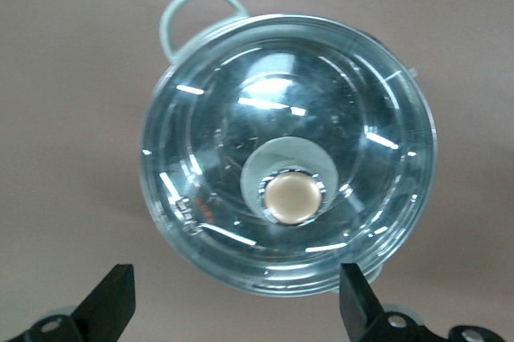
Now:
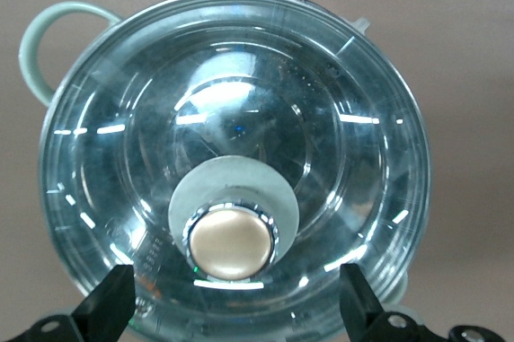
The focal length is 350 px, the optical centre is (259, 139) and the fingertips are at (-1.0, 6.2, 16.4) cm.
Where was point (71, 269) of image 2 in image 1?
[149, 192]
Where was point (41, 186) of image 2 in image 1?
[146, 120]
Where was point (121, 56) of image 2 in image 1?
[236, 41]
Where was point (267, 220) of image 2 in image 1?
[322, 189]
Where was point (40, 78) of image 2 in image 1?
[170, 38]
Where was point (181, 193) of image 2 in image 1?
[260, 154]
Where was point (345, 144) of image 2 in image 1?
[363, 155]
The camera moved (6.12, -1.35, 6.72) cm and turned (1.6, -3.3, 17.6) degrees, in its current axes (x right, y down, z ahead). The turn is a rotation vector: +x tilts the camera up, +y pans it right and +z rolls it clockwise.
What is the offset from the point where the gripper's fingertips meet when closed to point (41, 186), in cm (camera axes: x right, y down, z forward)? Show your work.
Match in image 1: (146, 120)
Lens distortion: small
With the camera's turn undone = (146, 120) rotated by (-1.6, 3.3, -17.6) degrees = (169, 161)
Parallax in x = 169 − 41 = 128 px
Pixels from centre = 169 − 259 = -90 px
Depth = (focal length × move right − pixels from centre × move ahead) / parallax = (350 × 6.12 − (-90) × 6.72) / 128 = (2142 − (-604.8)) / 128 = 2746.8 / 128 = 21.5 cm
Right of the camera ≈ -13.6 cm
Down from the camera ≈ 2.9 cm
Offset = (right, down, depth) − fingertips = (-13.6, 2.9, 21.5) − (-1.0, 6.2, 16.4) = (-12.6, -3.3, 5.1) cm
If I closed now, would that point be between the fingertips? no
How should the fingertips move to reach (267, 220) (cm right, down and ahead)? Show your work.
Match in image 1: (322, 189)
Lens distortion: small
With the camera's turn undone = (322, 189) rotated by (-1.6, 3.3, -17.6) degrees = (357, 175)
Parallax in x = 357 − 267 = 90 px
Pixels from centre = 357 − 259 = 98 px
Depth = (focal length × move right − pixels from centre × move ahead) / parallax = (350 × 6.12 − 98 × 6.72) / 90 = (2142 − 658.56) / 90 = 1483.44 / 90 = 16.5 cm
Right of the camera = (x − centre x) × depth / focal length = (267 − 259) × 16.5 / 350 = 0.4 cm
Down from the camera = (y − centre y) × depth / focal length = (220 − 139) × 16.5 / 350 = 3.8 cm
Offset = (right, down, depth) − fingertips = (0.4, 3.8, 16.5) − (-1.0, 6.2, 16.4) = (1.4, -2.4, 0.1) cm
If I closed now, would that point be between the fingertips? no
